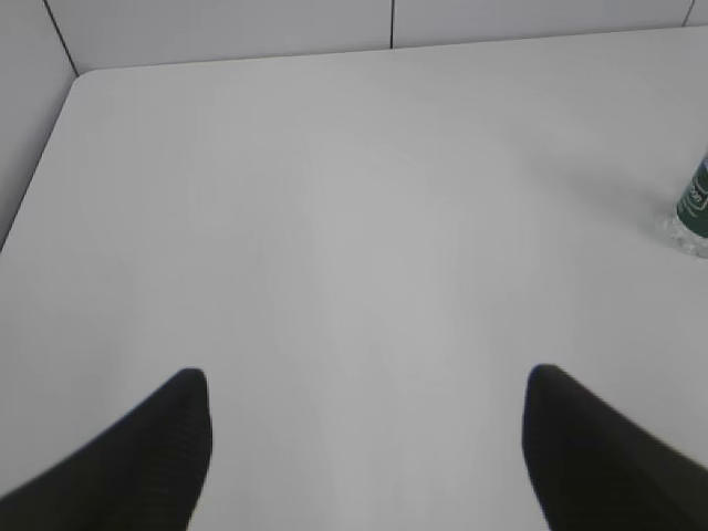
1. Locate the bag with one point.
I can't see the bag here.
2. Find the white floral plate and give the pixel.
This image doesn't seem to have a white floral plate in it.
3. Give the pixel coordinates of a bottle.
(695, 211)
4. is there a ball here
Nope
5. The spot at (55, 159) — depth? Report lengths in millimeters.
562 millimeters
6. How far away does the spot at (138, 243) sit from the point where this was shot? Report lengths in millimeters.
484 millimeters
